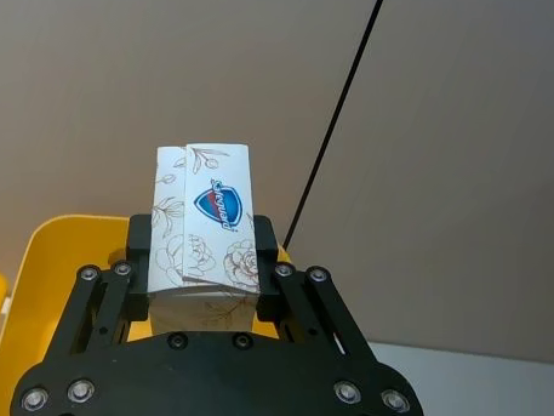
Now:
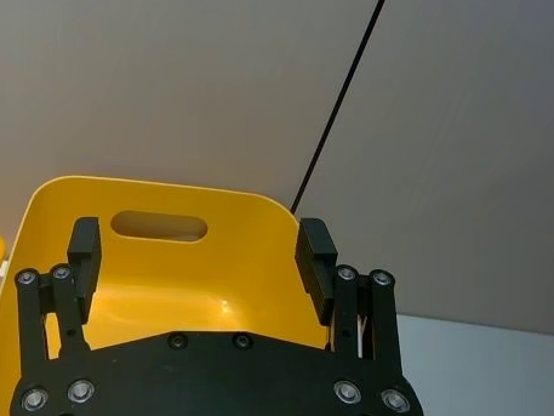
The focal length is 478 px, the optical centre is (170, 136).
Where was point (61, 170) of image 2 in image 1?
[61, 209]
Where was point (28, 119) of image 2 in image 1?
[29, 161]
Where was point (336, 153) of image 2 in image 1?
[325, 189]
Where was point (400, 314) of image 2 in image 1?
[395, 345]
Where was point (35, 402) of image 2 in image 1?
on the gripper
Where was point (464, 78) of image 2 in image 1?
[443, 118]
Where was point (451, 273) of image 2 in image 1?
[442, 303]
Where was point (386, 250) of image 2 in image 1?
[377, 282]
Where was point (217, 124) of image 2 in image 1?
hidden
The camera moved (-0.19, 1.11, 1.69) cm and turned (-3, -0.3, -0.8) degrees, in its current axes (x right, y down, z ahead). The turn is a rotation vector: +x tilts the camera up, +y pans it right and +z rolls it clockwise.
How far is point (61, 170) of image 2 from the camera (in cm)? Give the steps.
Same point in image 1: (61, 209)
Lens distortion: small
Without the rotation = (61, 209) rotated by (3, 0.3, 0.8) degrees = (64, 182)
Shift in y = 182 - 170 = 12 px
Pixels from centre = 182 - 136 = 46 px
Depth = (focal length * move down - pixels from centre * move ahead) / shift = (478 * 1.11 - 46 * 1.69) / 12 = (530.58 - 77.74) / 12 = 452.84 / 12 = 37.7 cm
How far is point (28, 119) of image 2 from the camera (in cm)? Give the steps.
Same point in image 1: (29, 161)
Lens distortion: small
Without the rotation = (29, 161) rotated by (3, 0.3, 0.8) degrees = (32, 134)
Shift in y = 134 - 119 = 15 px
Pixels from centre = 134 - 136 = -2 px
Depth = (focal length * move down - pixels from centre * move ahead) / shift = (478 * 1.11 - (-2) * 1.69) / 15 = (530.58 - (-3.38)) / 15 = 533.96 / 15 = 35.6 cm
